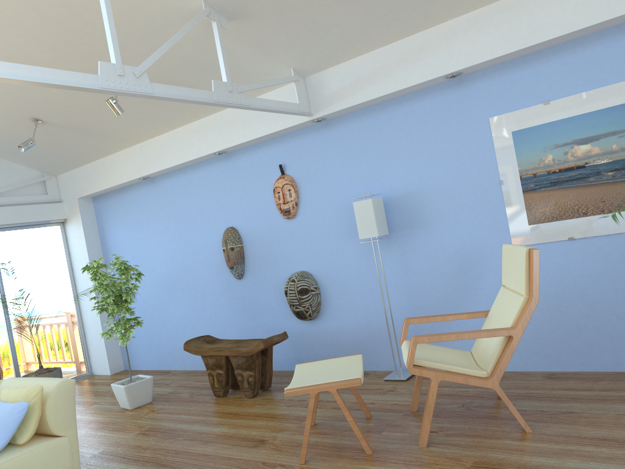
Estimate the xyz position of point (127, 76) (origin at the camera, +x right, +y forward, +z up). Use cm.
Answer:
(-104, 306, 89)

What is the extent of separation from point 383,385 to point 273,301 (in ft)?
4.86

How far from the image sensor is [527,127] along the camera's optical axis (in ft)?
12.2

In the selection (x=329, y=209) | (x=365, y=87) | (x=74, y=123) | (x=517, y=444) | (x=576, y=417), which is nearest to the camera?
(x=517, y=444)

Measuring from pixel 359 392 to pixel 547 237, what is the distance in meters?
1.78

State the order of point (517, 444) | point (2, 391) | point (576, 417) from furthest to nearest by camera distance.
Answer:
point (2, 391)
point (576, 417)
point (517, 444)

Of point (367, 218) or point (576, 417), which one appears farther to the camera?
point (367, 218)

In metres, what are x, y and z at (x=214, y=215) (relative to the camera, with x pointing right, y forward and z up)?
(-1.01, 5.58, 0.20)

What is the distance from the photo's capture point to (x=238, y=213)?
5381 millimetres

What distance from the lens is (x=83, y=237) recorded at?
21.8 ft

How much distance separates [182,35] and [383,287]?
2.47 m

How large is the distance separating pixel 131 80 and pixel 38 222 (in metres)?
4.21

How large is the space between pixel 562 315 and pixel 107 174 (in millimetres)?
4927

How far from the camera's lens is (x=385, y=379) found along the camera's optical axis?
432 cm

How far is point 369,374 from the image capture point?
4.59m

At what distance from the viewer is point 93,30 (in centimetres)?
402

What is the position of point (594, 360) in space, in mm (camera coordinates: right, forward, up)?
(1906, 3662, -853)

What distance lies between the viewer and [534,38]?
347cm

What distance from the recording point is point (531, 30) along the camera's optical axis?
3470 millimetres

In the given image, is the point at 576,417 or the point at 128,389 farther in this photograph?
the point at 128,389

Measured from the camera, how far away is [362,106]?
438 cm

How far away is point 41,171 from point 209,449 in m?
4.67
